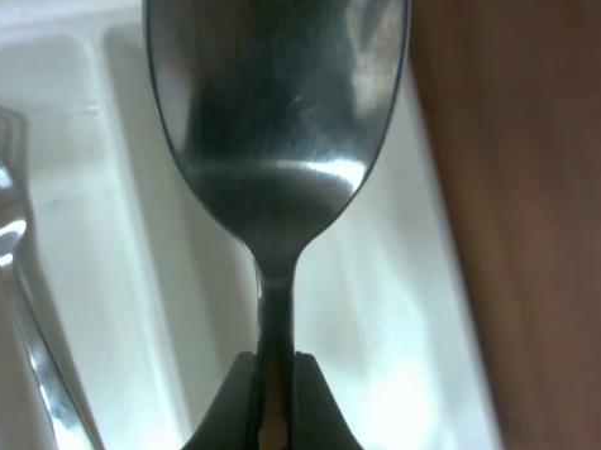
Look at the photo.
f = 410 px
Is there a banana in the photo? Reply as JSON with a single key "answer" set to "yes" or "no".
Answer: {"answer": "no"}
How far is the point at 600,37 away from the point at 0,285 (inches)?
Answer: 14
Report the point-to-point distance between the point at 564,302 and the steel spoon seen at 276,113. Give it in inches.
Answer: 10
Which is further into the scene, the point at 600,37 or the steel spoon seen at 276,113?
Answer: point at 600,37
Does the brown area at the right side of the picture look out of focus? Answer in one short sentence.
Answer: Yes, the brown area on the right is blurry.
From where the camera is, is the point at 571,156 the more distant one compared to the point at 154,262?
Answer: Yes
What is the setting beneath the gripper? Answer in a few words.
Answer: A white tray with compartments
